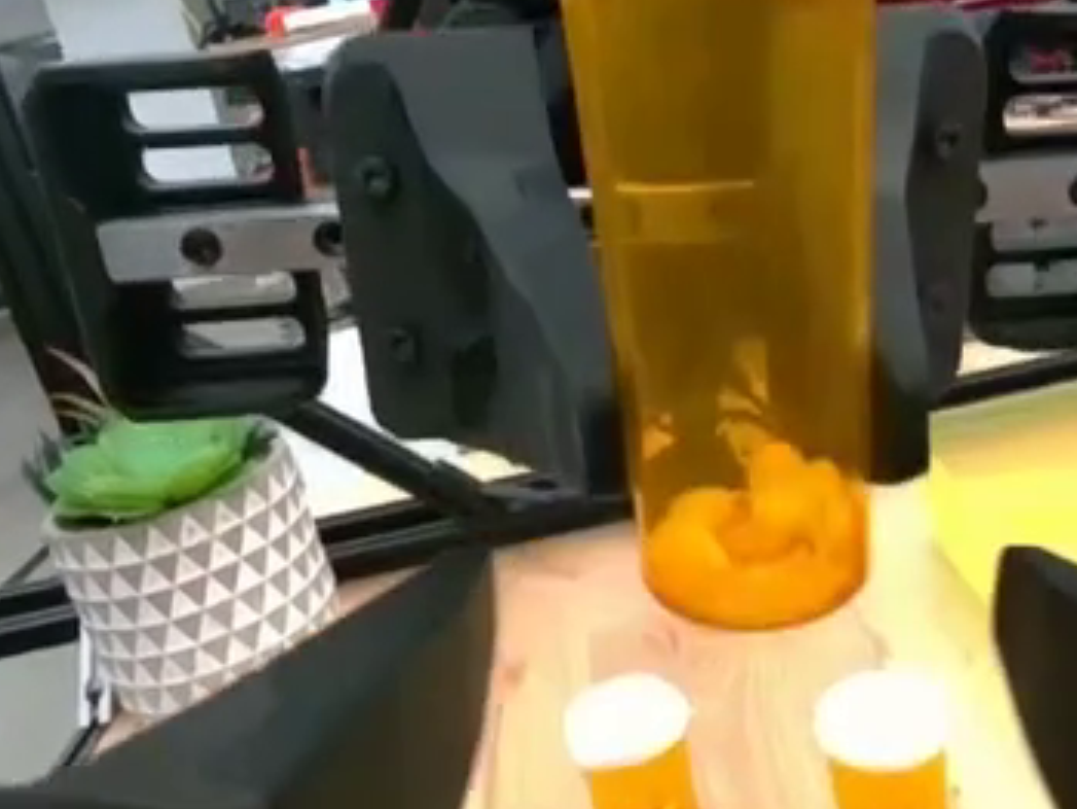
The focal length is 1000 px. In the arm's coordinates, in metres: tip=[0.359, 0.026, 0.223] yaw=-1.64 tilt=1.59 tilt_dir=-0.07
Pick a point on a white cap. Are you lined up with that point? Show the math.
White cap: at (624, 717)
Spot straight below the gripper: below the picture
Offset right in the picture ≈ -0.057 m
Offset up in the picture ≈ 0.218 m
Picture right, in the arm's axes = (cos(yaw), sin(yaw)) = (cos(-1.64), sin(-1.64)) = (-0.069, -0.998)
Picture up, in the arm's axes = (-sin(yaw), cos(yaw)) = (0.998, -0.069)
Move = offset right × picture right + offset up × picture up = -0.057 × (-0.069, -0.998) + 0.218 × (0.998, -0.069) = (0.221, 0.042) m
Target = tip + move = (0.359, 0.026) + (0.221, 0.042) = (0.580, 0.068) m
Length of the move = √(0.221² + 0.042²) = 0.225 m
Lined up (within 0.02 m)? 0.225 ≥ 0.02, so no
